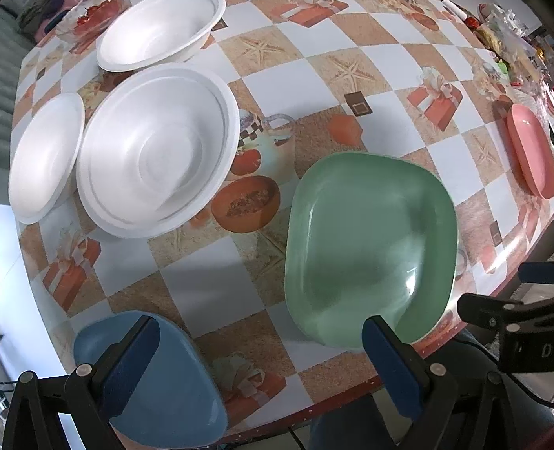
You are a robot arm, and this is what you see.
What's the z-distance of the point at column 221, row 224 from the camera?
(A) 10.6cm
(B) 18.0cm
B
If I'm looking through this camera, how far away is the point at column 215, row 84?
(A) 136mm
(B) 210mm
A
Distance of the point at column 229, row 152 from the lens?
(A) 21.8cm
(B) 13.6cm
B
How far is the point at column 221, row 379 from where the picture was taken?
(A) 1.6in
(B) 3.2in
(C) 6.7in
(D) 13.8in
C
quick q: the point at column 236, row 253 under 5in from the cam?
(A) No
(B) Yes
A
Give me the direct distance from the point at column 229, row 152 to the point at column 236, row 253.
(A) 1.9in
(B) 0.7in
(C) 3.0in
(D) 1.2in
C
